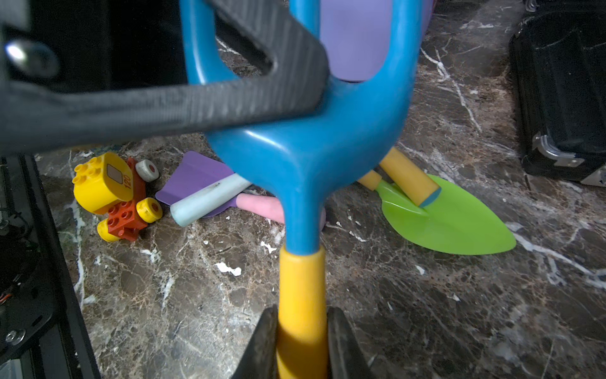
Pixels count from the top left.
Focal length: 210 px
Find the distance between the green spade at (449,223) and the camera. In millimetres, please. 191mm.
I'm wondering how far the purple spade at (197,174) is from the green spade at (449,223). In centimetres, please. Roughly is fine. 28cm.
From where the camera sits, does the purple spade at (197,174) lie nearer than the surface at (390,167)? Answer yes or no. No.
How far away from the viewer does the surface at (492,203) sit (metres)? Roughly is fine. 0.20m.
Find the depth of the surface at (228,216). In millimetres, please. 249mm.
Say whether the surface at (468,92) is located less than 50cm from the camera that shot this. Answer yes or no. Yes.
